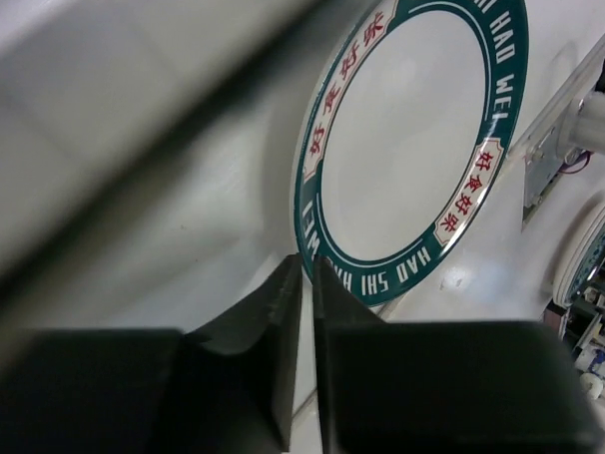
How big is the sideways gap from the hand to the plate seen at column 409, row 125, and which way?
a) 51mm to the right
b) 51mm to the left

a

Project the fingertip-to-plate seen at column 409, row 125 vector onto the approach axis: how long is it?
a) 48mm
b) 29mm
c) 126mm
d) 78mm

d

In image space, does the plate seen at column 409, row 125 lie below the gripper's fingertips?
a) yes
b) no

b

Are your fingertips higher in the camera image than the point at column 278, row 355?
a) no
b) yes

b

